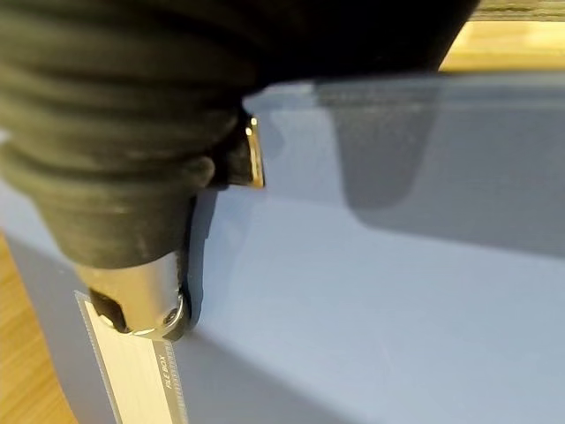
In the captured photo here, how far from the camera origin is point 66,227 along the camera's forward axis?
0.230ft

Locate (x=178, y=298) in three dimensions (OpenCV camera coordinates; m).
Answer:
(-0.035, 0.028, 0.109)

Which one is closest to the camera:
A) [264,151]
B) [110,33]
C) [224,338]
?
[110,33]

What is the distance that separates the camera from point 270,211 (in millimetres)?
73

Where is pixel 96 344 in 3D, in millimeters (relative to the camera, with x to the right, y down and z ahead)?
(-97, 67, 157)

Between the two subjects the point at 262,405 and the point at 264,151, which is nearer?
the point at 264,151

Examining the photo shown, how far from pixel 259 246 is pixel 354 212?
0.029 m

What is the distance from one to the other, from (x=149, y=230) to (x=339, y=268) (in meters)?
0.051

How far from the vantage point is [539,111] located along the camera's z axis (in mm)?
43

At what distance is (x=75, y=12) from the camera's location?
0.045 metres

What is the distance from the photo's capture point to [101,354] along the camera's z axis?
15.8 cm

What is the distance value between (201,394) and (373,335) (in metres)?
0.098

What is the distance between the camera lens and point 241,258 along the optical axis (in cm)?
8.5

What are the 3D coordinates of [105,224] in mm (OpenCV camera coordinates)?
(-41, 0, 70)

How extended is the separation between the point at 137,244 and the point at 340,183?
0.057 m

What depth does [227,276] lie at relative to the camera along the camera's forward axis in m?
0.092

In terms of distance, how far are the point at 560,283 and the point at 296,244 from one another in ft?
0.169

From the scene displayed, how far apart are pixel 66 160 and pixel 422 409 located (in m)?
0.105

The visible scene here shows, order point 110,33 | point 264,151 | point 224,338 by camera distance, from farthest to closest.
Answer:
point 224,338 → point 264,151 → point 110,33

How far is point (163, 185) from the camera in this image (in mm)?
67

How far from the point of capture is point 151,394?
0.147 meters

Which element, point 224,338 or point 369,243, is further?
point 224,338
